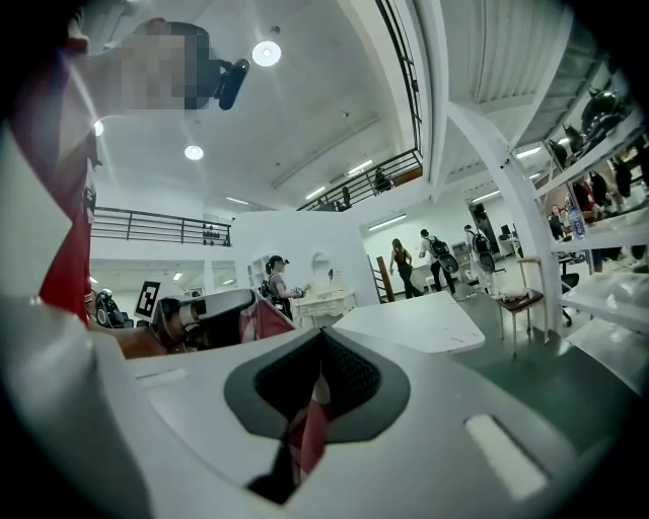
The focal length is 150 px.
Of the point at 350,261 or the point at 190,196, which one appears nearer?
the point at 350,261

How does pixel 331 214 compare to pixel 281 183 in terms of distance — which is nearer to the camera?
pixel 331 214

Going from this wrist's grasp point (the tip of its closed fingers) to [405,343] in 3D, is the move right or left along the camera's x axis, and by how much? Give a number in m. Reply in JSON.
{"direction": "right", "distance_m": 0.345}

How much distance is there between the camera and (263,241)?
9.098 feet

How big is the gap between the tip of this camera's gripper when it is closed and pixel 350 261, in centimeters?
201.2

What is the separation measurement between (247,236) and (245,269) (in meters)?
0.674

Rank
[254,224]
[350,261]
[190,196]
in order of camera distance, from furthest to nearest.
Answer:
[190,196], [254,224], [350,261]

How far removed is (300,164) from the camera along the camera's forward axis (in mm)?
4717

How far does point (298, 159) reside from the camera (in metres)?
4.514

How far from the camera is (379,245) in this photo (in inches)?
168.42

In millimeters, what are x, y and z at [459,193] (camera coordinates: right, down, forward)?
(3650, -1671, 3179)

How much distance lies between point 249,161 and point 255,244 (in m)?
3.045

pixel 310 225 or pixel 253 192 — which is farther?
pixel 253 192

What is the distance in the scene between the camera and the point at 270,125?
3.221 m

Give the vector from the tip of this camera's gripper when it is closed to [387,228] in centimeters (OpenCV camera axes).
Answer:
(181.1, -80.6, 405.4)

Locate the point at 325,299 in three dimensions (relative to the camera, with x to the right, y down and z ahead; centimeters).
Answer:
(0.6, 61.5, 206.3)

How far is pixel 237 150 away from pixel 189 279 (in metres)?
3.938

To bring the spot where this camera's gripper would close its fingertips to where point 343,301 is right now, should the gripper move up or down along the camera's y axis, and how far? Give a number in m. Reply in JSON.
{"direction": "down", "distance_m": 0.599}

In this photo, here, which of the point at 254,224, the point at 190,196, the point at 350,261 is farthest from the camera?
the point at 190,196

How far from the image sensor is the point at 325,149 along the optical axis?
14.349 ft

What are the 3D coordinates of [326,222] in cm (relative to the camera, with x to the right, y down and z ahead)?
(2.1, -47.9, 222.8)

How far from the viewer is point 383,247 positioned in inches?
166.34

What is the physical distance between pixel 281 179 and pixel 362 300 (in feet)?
16.270

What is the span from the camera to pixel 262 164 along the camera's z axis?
4.280 meters

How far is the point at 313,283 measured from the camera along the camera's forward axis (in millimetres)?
2286

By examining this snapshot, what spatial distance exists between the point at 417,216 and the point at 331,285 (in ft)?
10.698

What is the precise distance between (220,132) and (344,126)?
342.4 centimetres
